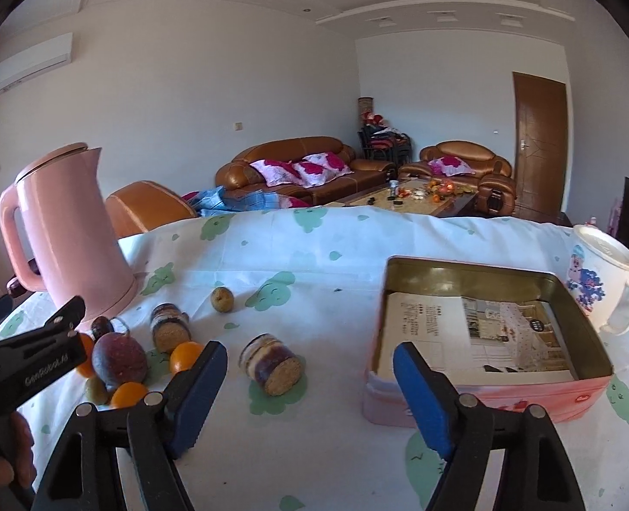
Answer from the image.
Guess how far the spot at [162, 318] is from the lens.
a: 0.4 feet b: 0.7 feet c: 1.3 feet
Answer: b
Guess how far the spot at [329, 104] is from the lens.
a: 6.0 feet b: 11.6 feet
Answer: b
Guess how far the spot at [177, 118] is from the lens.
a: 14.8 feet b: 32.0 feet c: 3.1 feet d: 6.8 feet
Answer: d
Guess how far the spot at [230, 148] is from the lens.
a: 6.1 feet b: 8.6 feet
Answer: b
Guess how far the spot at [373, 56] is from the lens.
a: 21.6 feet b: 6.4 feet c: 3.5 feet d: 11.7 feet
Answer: d
